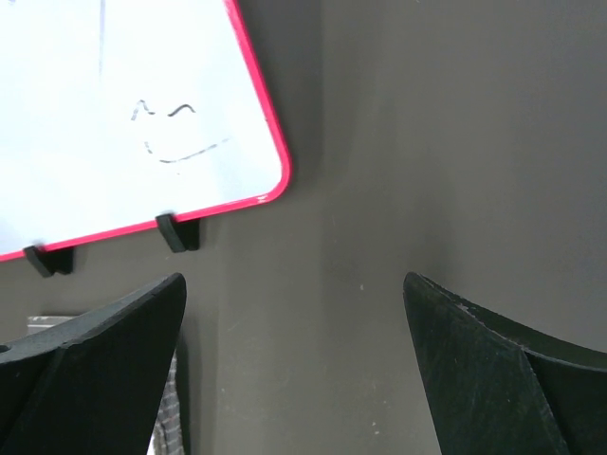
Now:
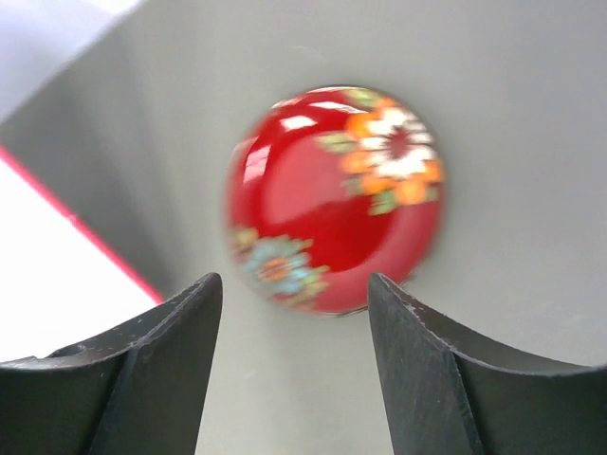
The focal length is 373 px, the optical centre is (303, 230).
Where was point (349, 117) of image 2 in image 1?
out of view
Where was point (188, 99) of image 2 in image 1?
out of view
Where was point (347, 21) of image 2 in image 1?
out of view
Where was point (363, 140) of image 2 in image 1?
out of view
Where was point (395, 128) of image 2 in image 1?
out of view
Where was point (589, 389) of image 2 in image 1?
on the gripper
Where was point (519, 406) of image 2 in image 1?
on the gripper
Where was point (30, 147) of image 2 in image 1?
out of view
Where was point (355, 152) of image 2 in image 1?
out of view
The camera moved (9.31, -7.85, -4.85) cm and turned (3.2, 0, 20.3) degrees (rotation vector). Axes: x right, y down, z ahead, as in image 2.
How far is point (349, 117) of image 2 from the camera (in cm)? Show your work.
In image 1: out of view, so can't triangulate
Estimated depth ≈ 25.6 cm
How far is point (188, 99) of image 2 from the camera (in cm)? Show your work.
In image 1: out of view, so can't triangulate
Estimated depth ≈ 33.5 cm
